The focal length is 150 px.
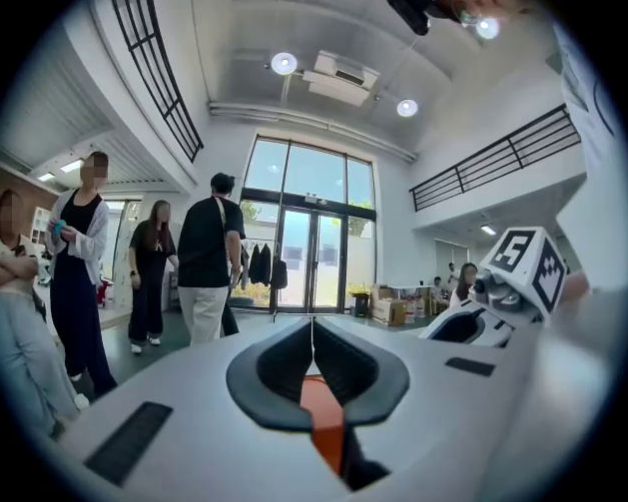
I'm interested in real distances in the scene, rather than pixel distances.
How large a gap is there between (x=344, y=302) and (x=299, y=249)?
1.633m

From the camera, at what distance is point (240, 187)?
9.137 feet

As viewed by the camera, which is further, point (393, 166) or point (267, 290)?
point (393, 166)

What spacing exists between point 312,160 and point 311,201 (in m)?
1.257

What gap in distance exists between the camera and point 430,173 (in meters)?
3.321

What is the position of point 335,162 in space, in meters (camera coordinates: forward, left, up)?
(3.788, -0.617, 2.469)

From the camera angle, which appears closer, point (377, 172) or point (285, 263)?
point (285, 263)

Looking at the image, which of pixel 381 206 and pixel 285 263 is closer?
pixel 285 263

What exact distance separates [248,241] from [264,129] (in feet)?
9.455

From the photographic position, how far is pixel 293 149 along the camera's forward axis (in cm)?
350.1

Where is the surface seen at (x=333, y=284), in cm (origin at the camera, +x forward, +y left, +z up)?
(337.4, -45.5, -77.7)

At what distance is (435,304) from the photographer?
319.8 centimetres

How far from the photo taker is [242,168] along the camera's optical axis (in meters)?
2.823

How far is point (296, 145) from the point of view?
3519 millimetres

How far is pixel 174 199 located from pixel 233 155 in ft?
5.229

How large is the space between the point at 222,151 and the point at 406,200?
5058mm

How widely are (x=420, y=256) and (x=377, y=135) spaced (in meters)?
3.916

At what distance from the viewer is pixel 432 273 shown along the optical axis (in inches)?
156.79

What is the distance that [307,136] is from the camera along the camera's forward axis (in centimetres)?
329.8

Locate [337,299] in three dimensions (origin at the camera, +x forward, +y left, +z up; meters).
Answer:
(3.355, -0.551, -1.129)

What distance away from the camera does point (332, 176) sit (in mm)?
3703
